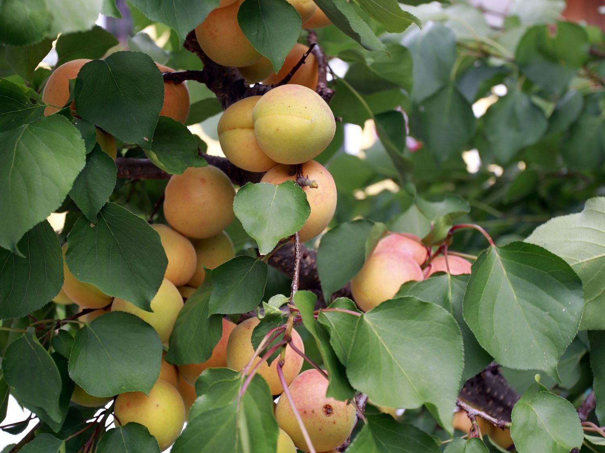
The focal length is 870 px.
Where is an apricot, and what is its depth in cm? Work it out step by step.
Position in the image: (293, 124)
Edges: (254, 107), (331, 140)
Span in pixels = √((331 - 254)² + (140 - 107)²) = 84 px
True span ≈ 4.2 cm
Depth = focal length · true span / span in pixels = 870 · 4.2 / 84 = 43.5 cm
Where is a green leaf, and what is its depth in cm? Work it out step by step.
Position in the image: (524, 305)
Edges: (501, 247), (558, 380)
Span in pixels = √((558 - 501)² + (380 - 247)²) = 145 px
True span ≈ 7.8 cm
Depth = focal length · true span / span in pixels = 870 · 7.8 / 145 = 46.8 cm
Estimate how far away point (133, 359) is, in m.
0.450
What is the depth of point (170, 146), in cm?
46.4
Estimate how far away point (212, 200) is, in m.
0.501
